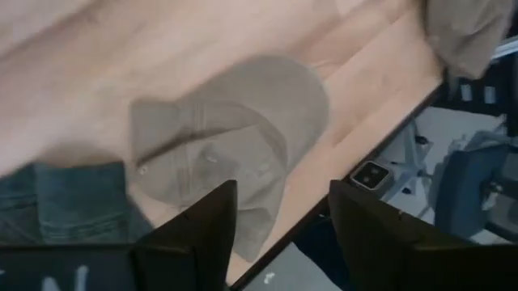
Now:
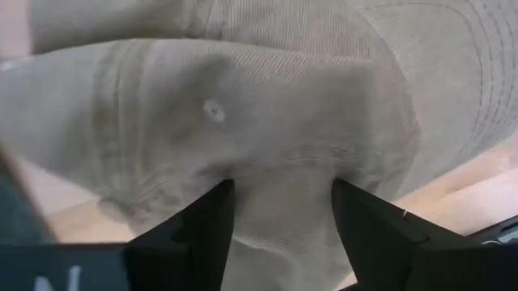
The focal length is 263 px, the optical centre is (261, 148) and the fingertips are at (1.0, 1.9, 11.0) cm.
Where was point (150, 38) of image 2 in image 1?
[183, 143]
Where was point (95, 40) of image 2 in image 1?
[165, 148]
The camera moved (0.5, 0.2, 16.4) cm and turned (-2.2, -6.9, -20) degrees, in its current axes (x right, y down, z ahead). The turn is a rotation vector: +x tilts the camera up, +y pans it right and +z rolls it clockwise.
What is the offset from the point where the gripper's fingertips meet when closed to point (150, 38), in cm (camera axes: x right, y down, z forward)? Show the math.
Same point in image 1: (183, 143)
Lens distortion: small
Corrected for the turn = (183, 143) rotated by (2.2, 6.9, 20) degrees = (224, 113)
Disparity in y = 113 - 38 = 75 px
Pixels from centre = 113 - 148 = -35 px
Depth = (focal length * move down - pixels from centre * move ahead) / disparity = (263 * 0.2 - (-35) * 16.4) / 75 = (52.6 - (-574)) / 75 = 626.6 / 75 = 8.4 cm
Right of the camera = (x - centre x) * depth / focal length = (150 - 261) * 8.4 / 263 = -3.5 cm
Down from the camera = (y - centre y) * depth / focal length = (38 - 148) * 8.4 / 263 = -3.5 cm
Offset = (right, down, depth) - fingertips = (-3.5, -3.5, 8.4) - (1.0, 1.9, 11.0) = (-4.5, -5.4, -2.6) cm
Between the fingers? no
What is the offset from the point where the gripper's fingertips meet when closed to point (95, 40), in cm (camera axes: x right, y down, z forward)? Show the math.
Same point in image 1: (165, 148)
Lens distortion: small
Corrected for the turn = (165, 148) rotated by (2.2, 6.9, 20) degrees = (206, 112)
Disparity in x = 206 - 95 = 111 px
Pixels from centre = 206 - 261 = -55 px
Depth = (focal length * move right - pixels from centre * move ahead) / disparity = (263 * 0.5 - (-55) * 16.4) / 111 = (131.5 - (-902)) / 111 = 1033.5 / 111 = 9.3 cm
Right of the camera = (x - centre x) * depth / focal length = (95 - 261) * 9.3 / 263 = -5.9 cm
Down from the camera = (y - centre y) * depth / focal length = (40 - 148) * 9.3 / 263 = -3.8 cm
Offset = (right, down, depth) - fingertips = (-5.9, -3.8, 9.3) - (1.0, 1.9, 11.0) = (-6.9, -5.7, -1.7) cm
Between the fingers? no
